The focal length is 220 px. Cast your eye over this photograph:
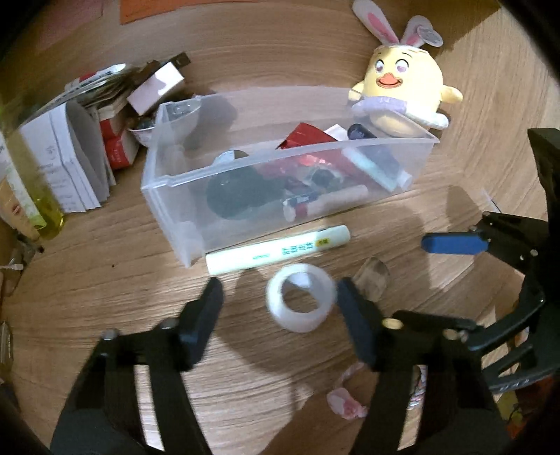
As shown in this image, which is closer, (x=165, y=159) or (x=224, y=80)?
(x=165, y=159)

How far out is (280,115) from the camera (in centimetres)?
25.1

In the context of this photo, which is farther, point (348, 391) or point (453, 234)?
point (453, 234)

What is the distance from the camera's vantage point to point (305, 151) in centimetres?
11.8

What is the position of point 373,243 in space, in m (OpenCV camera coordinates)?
(0.079, 0.015, 0.169)

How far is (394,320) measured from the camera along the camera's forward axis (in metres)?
0.072

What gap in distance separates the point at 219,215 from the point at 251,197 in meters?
0.022

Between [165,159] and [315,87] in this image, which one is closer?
[165,159]

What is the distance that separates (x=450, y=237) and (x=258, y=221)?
0.152 m

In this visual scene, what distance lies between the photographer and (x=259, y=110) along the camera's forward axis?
0.233 meters

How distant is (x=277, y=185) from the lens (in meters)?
0.130

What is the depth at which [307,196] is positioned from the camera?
15.3 cm

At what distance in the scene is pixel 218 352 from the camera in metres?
0.110

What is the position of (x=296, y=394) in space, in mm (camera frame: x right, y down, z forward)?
(9, 97, 95)

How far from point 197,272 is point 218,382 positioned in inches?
3.11

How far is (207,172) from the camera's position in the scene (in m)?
0.101

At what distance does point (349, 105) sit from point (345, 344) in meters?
0.300

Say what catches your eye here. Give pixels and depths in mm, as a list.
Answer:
- pale green tube (278, 254): 146 mm
- wooden desk (105, 280): 132 mm
